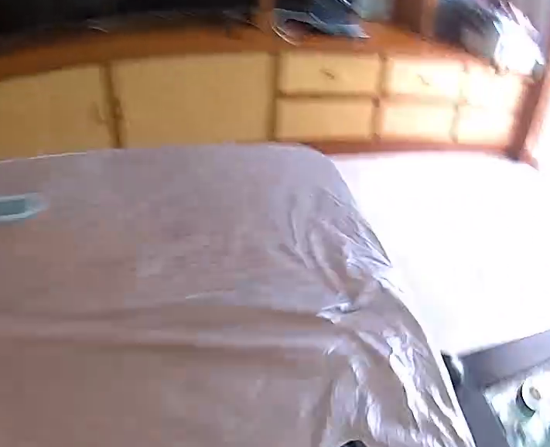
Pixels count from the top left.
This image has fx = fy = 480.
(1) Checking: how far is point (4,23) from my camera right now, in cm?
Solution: around 135.6cm
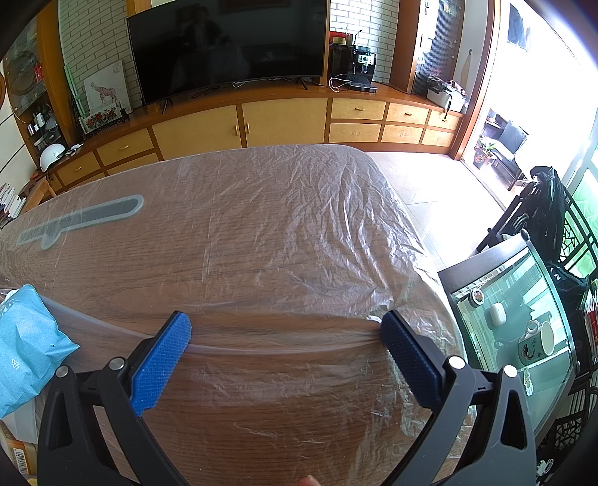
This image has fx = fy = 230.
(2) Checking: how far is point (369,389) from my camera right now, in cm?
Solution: around 8.9cm
